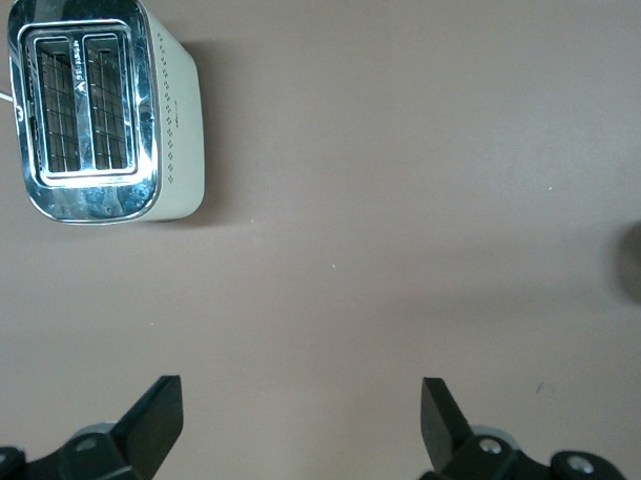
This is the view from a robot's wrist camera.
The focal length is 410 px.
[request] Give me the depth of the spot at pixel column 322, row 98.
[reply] 60.1 cm
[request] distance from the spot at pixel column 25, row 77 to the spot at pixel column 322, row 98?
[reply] 35.8 cm
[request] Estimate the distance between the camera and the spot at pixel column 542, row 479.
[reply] 9.6 cm
